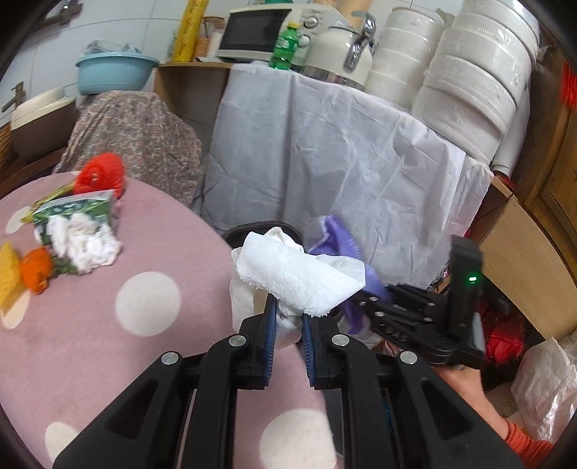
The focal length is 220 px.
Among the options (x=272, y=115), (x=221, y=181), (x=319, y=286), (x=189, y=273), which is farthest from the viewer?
(x=221, y=181)

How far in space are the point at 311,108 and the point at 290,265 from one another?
461 mm

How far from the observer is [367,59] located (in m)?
0.378

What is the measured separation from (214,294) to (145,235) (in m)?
0.118

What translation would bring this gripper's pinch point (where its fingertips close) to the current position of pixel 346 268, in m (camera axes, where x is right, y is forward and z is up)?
(0.028, -0.023, 0.022)

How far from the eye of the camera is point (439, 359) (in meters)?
0.127

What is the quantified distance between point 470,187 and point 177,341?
522 mm

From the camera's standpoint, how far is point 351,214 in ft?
1.473

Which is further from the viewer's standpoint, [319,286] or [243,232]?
[243,232]

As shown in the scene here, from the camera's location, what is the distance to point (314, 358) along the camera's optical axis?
0.074 meters

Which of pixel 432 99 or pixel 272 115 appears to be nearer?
pixel 432 99

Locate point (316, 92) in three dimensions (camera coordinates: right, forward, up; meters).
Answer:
(0.060, 0.421, 0.342)

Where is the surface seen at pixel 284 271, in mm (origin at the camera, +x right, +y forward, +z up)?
(-3, 106, -14)

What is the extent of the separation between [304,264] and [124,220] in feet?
0.851

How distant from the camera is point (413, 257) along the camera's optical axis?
1.339 feet

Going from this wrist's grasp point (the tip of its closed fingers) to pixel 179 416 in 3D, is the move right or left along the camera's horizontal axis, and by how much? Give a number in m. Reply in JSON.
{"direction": "left", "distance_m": 0.036}

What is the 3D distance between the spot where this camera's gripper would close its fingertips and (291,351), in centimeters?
8.1

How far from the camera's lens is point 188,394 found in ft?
0.198

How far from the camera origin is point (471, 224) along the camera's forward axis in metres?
0.389

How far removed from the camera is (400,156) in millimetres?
377

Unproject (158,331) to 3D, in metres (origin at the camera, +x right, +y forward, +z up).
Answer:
(-0.114, 0.156, -0.077)

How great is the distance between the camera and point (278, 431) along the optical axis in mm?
124

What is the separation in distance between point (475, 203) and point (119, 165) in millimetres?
625

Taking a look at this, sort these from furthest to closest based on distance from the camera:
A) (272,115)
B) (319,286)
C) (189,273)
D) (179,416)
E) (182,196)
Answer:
(182,196), (272,115), (189,273), (319,286), (179,416)

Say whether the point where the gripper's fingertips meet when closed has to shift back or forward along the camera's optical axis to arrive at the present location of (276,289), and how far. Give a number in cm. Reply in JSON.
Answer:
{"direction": "back", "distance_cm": 2.4}

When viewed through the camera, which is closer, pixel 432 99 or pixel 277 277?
pixel 277 277

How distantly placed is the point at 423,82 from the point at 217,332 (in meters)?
0.576
